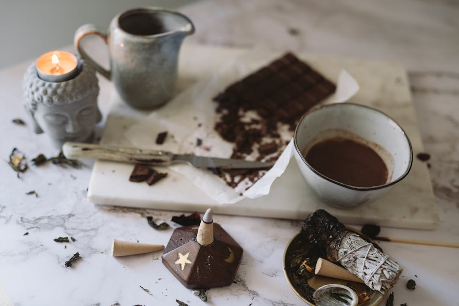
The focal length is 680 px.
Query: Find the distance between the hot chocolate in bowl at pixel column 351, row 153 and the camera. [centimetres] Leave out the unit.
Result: 67.1
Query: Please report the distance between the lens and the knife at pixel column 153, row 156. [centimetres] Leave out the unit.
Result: 66.7
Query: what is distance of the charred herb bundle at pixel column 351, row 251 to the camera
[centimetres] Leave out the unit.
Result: 59.1
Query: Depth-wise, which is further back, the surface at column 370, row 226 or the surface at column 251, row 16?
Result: surface at column 251, row 16
